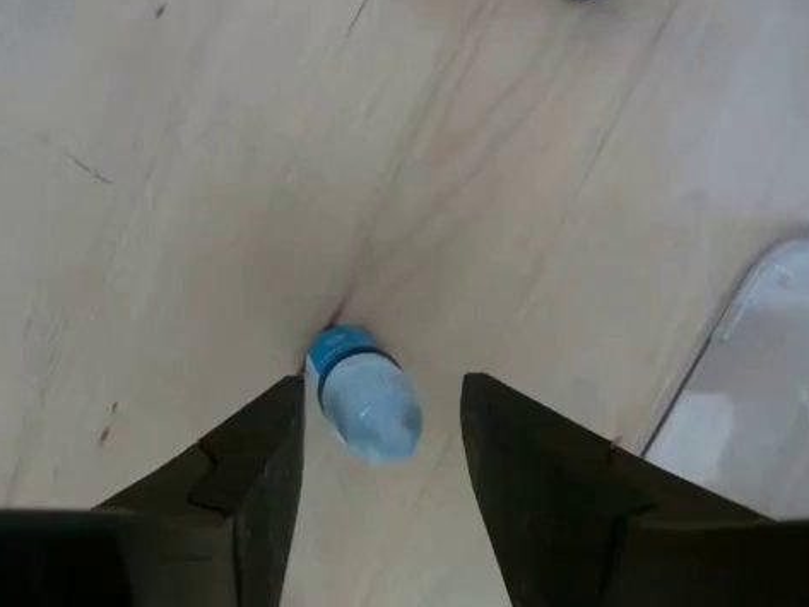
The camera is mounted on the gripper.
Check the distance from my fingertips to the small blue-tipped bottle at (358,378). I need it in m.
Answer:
0.011
